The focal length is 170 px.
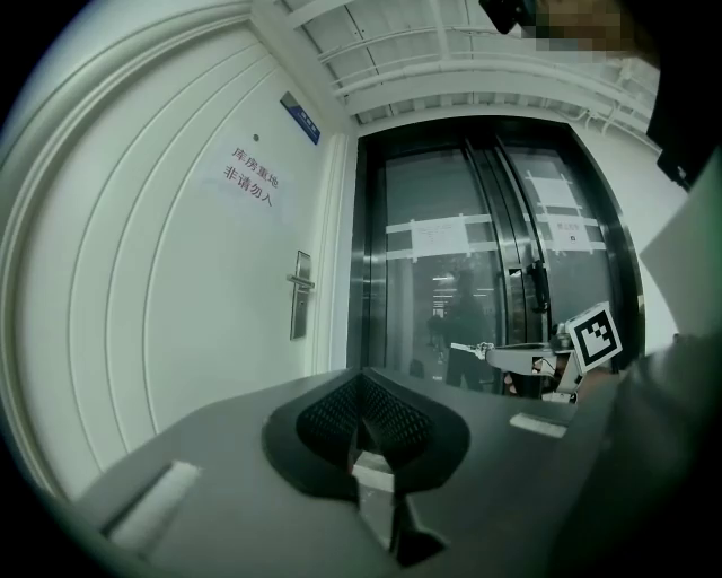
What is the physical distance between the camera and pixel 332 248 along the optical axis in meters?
0.747

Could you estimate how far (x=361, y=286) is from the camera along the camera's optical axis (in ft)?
2.998

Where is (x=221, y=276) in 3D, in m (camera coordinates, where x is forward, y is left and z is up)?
(0.354, 0.346, 0.025)

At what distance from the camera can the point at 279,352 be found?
0.511 metres

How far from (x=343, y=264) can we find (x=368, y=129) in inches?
50.72

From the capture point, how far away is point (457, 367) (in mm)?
760

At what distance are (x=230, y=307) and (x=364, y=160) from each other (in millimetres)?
1244

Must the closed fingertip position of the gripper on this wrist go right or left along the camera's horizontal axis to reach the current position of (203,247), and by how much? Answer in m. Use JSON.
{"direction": "left", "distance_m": 0.375}

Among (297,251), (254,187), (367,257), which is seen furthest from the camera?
(367,257)

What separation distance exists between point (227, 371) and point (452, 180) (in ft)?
4.717

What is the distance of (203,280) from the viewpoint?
31.1cm

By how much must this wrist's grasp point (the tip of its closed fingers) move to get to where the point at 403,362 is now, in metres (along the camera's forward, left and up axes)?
(0.770, -0.227, -0.373)

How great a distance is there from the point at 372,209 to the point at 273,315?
36.44 inches

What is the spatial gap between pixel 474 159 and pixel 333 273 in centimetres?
117.0

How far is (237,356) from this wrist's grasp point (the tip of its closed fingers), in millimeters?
450

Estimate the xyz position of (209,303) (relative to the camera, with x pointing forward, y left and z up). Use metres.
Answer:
(0.322, 0.357, -0.040)

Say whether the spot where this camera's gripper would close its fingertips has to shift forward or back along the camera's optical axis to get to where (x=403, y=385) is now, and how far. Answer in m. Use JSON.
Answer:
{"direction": "back", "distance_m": 0.030}

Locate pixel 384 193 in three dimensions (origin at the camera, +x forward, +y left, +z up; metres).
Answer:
(1.093, -0.162, 0.646)

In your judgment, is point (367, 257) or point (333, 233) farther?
point (367, 257)

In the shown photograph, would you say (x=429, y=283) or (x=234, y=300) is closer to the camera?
(x=234, y=300)

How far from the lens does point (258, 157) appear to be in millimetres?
419

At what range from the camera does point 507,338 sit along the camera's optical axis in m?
0.658

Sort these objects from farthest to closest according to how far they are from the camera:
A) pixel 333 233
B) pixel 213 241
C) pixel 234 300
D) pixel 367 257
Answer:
pixel 367 257
pixel 333 233
pixel 234 300
pixel 213 241

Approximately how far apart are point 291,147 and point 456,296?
103.1cm

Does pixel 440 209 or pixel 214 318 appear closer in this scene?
pixel 214 318

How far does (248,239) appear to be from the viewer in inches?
16.68

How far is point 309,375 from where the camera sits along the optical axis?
612 millimetres
